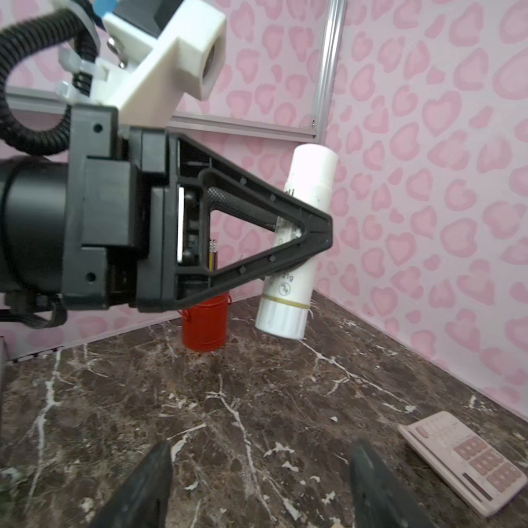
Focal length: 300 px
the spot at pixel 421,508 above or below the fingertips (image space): below
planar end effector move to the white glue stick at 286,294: 1.5 centimeters right / 1.2 centimeters up
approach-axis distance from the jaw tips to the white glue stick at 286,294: 5.9 centimeters
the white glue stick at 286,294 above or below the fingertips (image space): above
